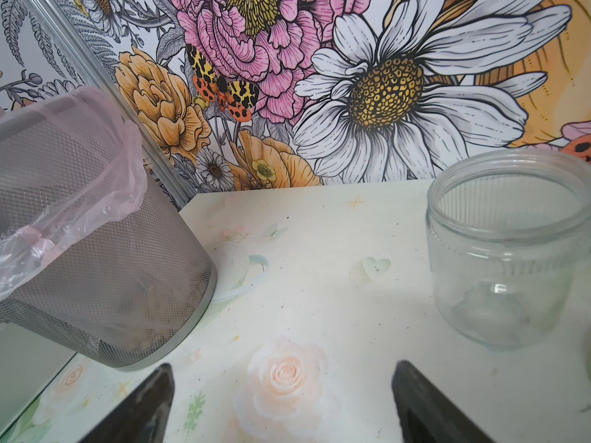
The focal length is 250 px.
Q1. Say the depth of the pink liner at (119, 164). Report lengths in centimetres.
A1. 26 centimetres.

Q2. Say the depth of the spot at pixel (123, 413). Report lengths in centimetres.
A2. 6 centimetres.

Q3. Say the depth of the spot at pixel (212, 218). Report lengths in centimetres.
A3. 58 centimetres.

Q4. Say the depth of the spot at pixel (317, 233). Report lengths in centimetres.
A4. 40 centimetres.

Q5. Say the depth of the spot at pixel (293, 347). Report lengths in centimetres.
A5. 28 centimetres.

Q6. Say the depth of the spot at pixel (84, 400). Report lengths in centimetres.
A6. 33 centimetres.

